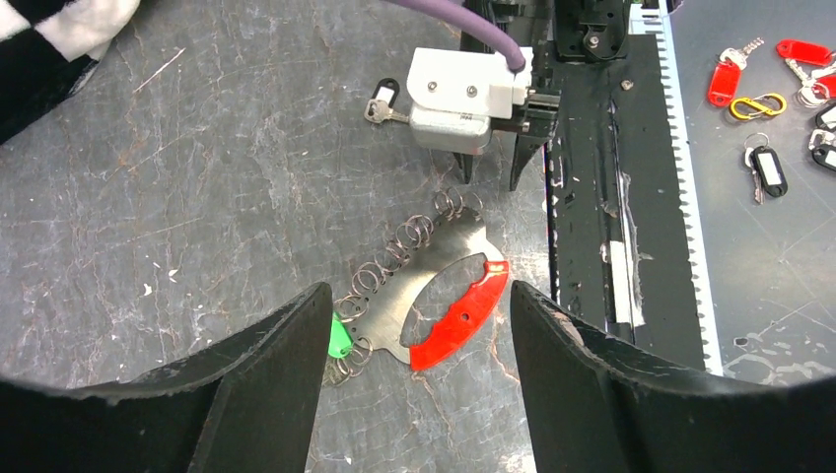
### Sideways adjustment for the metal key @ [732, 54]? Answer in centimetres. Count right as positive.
30.3

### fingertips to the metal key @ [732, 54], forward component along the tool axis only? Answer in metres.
0.315

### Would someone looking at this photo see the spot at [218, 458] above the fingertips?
no

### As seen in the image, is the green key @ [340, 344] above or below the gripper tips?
below

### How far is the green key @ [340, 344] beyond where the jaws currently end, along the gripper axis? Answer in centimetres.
7.3

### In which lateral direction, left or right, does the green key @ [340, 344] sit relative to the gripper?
left

